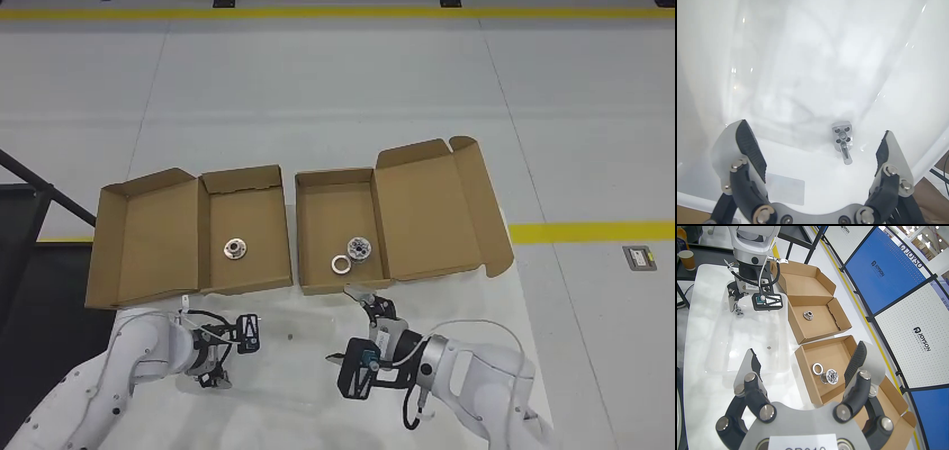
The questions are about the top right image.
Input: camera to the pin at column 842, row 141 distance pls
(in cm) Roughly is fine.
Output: About 18 centimetres.
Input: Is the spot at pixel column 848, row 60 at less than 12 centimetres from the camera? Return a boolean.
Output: False
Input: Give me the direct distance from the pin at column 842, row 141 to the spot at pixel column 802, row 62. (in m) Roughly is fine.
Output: The distance is about 0.11 metres.
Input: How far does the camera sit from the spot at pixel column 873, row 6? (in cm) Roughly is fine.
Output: Close to 14 centimetres.
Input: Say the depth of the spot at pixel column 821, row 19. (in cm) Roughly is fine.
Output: I'd say 14 centimetres.
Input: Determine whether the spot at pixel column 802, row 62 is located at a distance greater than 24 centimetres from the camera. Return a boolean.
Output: False
